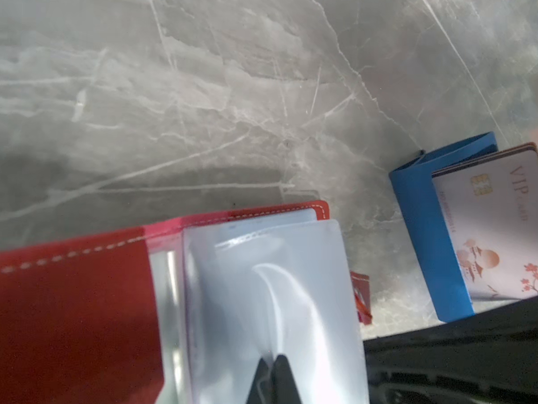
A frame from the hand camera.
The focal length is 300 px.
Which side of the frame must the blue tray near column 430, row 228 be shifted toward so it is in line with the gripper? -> Left
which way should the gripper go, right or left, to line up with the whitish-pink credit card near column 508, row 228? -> Right
